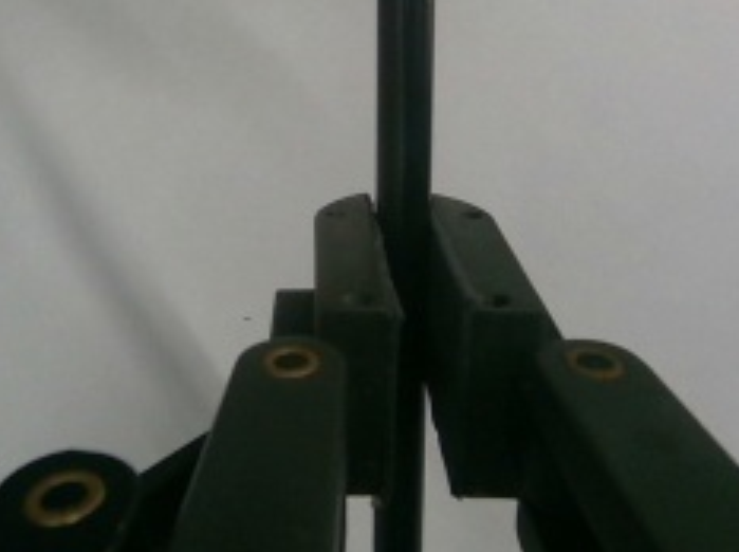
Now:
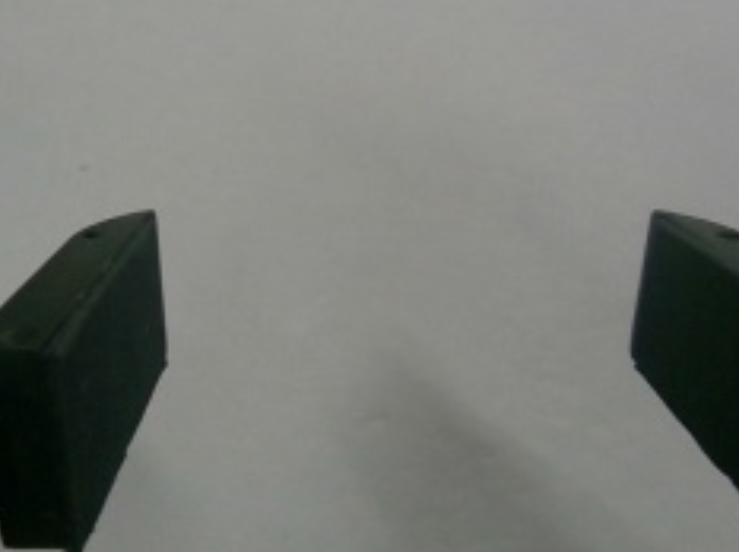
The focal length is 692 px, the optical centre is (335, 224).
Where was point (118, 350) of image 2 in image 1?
on the gripper
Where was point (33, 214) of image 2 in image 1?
[185, 361]
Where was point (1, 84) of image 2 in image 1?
[165, 178]
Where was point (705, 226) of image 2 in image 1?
on the gripper
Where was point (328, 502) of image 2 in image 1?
out of view
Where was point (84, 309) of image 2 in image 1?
on the gripper
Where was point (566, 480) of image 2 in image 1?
out of view
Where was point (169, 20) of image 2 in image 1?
[348, 154]
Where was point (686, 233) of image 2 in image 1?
on the gripper
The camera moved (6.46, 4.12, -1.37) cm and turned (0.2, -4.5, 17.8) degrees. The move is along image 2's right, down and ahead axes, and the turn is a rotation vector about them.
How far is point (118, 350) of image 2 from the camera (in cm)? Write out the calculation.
In image 1: it moves with the camera, so can't triangulate
Estimated depth ~ 8.3 cm
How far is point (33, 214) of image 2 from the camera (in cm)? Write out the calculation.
In image 1: (185, 361)
Lens distortion: small
Without the rotation = (185, 361) rotated by (-0.2, 4.5, -17.8) degrees = (289, 393)
Parallax in x = 289 - 33 = 256 px
Pixels from centre = 289 - 335 = -46 px
Depth = (focal length * move right - pixels from centre * move ahead) / parallax = (692 * 6.46 - (-46) * (-1.37)) / 256 = (4470.32 - 63.02) / 256 = 4407.3 / 256 = 17.2 cm
